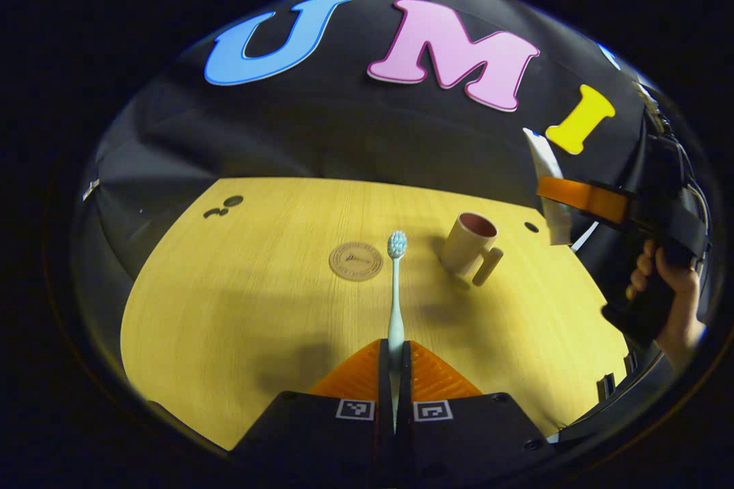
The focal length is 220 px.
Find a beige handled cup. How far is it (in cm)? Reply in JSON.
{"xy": [469, 246], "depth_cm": 31.8}
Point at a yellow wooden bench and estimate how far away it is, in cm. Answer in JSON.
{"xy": [236, 305], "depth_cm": 23.2}
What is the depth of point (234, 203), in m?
0.394
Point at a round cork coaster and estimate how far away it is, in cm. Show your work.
Position in the image: (355, 261)
Edges: (328, 261), (383, 261)
Size in pixels = 383 − 328 = 55 px
True size ≈ 8.9 cm
Distance from the camera = focal length × true size / size in pixels = 220 × 8.9 / 55 = 35.6 cm
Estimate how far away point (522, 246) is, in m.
0.487
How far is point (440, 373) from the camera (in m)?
0.094
